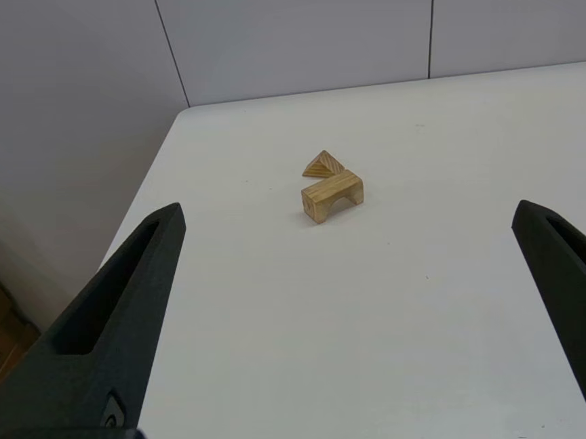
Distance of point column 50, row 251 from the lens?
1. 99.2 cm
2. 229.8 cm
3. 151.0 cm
1. 99.2 cm
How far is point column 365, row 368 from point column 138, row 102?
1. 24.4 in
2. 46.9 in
1. 24.4 in
